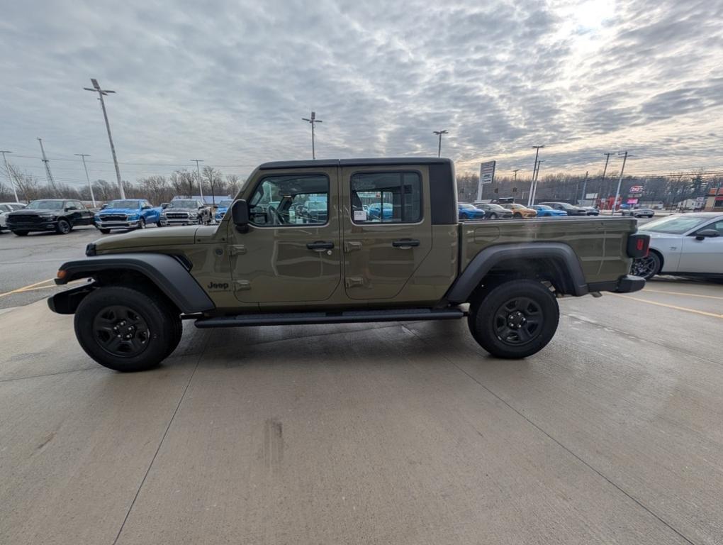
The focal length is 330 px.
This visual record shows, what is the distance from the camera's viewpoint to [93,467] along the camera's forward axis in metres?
2.11

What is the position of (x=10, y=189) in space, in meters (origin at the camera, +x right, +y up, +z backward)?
(-54.20, 12.74, -51.12)

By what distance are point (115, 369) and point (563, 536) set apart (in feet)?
12.6

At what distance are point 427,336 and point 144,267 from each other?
3.20 metres

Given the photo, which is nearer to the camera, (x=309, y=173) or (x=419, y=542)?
(x=419, y=542)

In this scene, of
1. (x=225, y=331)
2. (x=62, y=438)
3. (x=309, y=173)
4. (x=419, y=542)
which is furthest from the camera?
(x=225, y=331)

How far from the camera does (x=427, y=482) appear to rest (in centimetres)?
197

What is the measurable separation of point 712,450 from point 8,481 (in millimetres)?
4472

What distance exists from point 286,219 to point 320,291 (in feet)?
2.62

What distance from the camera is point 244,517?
5.74ft

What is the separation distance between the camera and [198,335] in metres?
4.34

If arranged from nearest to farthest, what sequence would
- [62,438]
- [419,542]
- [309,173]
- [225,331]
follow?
[419,542] → [62,438] → [309,173] → [225,331]

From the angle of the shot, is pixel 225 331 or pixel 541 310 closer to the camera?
pixel 541 310

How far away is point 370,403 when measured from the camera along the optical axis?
278 cm

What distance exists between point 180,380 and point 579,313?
5416 millimetres

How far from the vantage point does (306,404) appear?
2771mm

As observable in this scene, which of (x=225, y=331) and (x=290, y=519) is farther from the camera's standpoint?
(x=225, y=331)

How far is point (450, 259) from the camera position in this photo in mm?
3377

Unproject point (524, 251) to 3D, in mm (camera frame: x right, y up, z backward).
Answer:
(1629, 209, -3316)

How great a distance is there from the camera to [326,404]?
2768mm

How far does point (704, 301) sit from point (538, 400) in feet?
16.8

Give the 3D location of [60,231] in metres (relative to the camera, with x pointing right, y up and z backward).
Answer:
(-16.09, 2.18, -17.72)

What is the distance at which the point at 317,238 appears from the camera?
3256 mm
